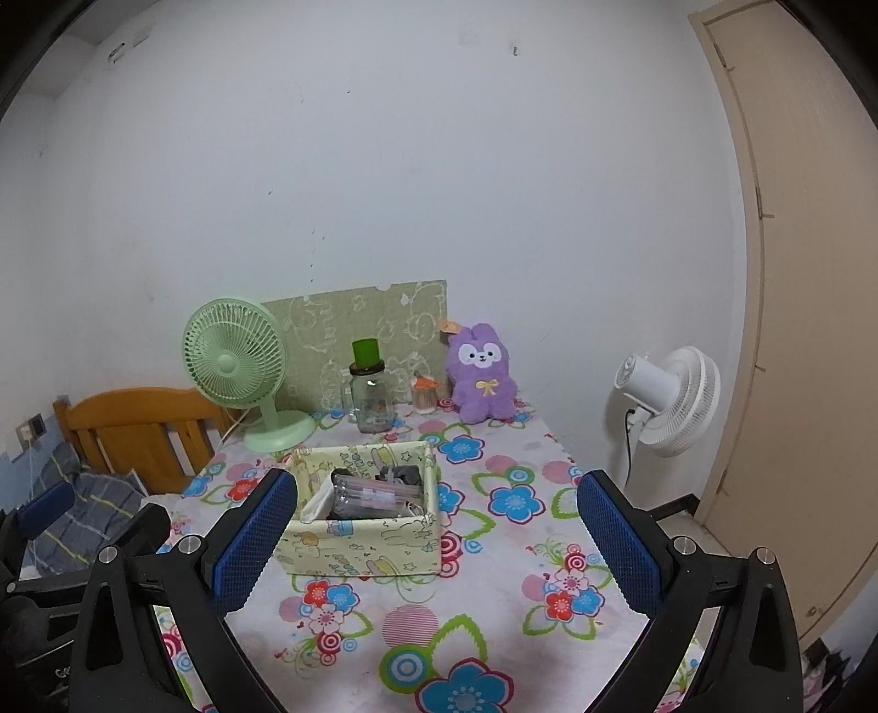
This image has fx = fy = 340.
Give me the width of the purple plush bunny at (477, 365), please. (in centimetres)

12.1 centimetres

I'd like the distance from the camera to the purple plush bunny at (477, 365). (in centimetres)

69.0 centimetres

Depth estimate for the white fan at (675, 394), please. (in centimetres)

66.0 centimetres

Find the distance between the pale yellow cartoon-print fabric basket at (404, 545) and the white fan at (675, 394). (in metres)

0.704 metres

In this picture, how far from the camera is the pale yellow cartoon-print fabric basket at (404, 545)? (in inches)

12.5 inches

